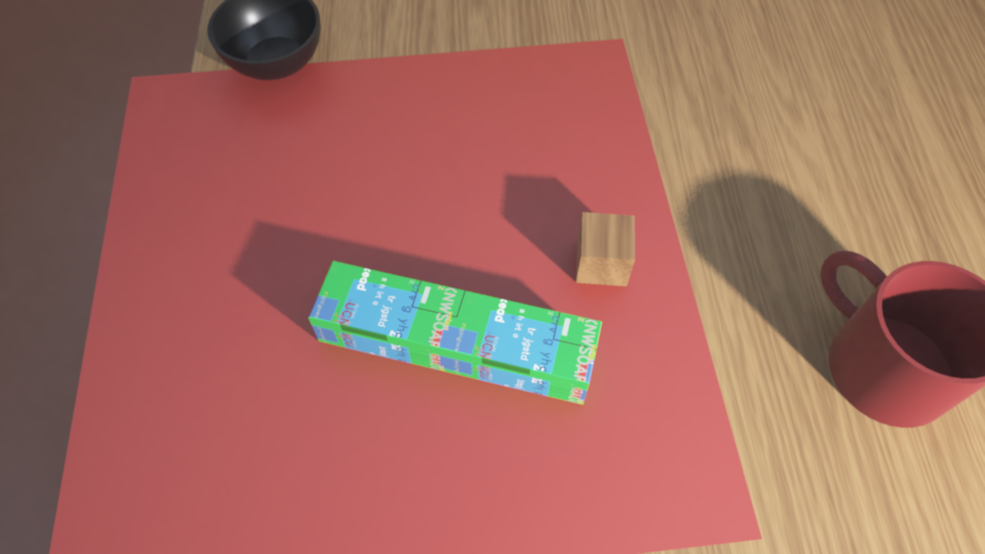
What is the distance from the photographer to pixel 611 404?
0.503 meters

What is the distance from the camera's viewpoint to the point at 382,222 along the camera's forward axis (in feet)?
1.888

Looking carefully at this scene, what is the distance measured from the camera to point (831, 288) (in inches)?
20.35

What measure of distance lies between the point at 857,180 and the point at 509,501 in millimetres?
370

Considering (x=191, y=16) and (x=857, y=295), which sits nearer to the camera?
(x=857, y=295)

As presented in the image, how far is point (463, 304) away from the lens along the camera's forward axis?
499 mm

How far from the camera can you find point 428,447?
1.601 ft

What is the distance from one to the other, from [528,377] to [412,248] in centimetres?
14.1

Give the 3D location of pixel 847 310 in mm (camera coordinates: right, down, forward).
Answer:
(240, 23, 514)

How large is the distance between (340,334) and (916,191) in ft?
1.477

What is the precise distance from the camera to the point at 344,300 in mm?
500

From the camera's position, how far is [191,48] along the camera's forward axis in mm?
1750

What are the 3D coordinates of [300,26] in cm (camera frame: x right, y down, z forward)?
(-16.7, -21.7, 66.2)

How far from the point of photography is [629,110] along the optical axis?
0.632 m

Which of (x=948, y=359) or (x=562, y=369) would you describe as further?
(x=948, y=359)

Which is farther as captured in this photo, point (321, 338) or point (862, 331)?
point (321, 338)

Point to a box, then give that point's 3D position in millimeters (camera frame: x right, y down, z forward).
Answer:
(456, 331), at (-23, 35, 489)

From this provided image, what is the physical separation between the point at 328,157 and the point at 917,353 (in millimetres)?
453

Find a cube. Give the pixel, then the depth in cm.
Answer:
(606, 248), 52.1 cm
